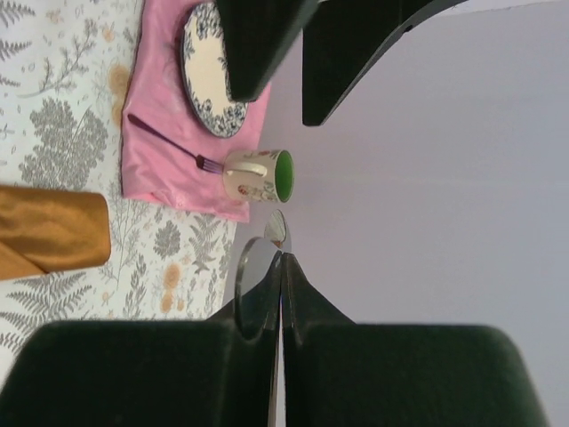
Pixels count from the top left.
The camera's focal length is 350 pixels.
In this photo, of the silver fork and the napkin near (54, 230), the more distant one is the silver fork.
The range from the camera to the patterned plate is 575 mm.
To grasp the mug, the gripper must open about 92 mm.
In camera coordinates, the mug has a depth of 633 mm.
